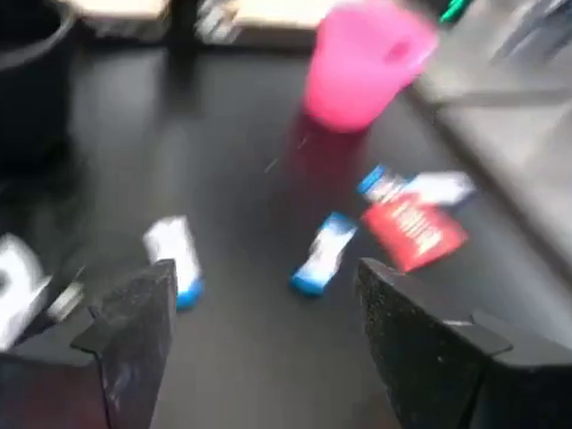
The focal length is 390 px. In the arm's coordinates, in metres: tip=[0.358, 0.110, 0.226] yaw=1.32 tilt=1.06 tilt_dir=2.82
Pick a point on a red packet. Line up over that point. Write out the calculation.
Red packet: pixel (420, 234)
Going straight down, the gripper lands: below the image
Gap right in the image ≈ 0.236 m
Gap up in the image ≈ 0.206 m
Image right, in the arm's axes = (cos(yaw), sin(yaw)) = (cos(1.32), sin(1.32)) = (0.248, 0.969)
Image up, in the arm's axes = (-sin(yaw), cos(yaw)) = (-0.969, 0.248)
Move = gap right · image right + gap up · image up = 0.236 · (0.248, 0.969) + 0.206 · (-0.969, 0.248) = (-0.141, 0.280) m
New position = tip + move = (0.358, 0.110) + (-0.141, 0.280) = (0.217, 0.390) m
Length of the move = √((-0.141)² + 0.280²) = 0.313 m
Lined up to begin with (within 0.02 m)? 0.313 ≥ 0.02, so no
